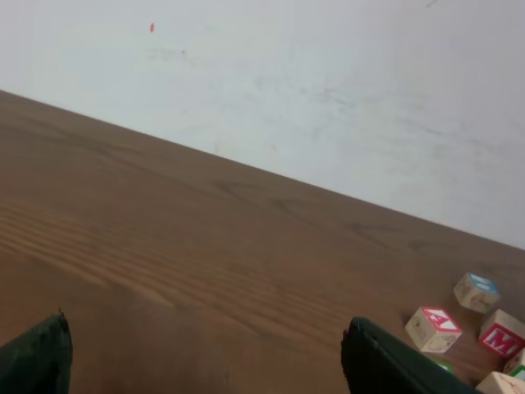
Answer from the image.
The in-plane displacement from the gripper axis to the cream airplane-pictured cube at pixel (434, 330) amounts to 8.1 in to the right and 7.0 in down.
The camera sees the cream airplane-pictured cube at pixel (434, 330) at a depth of 13.1 in.
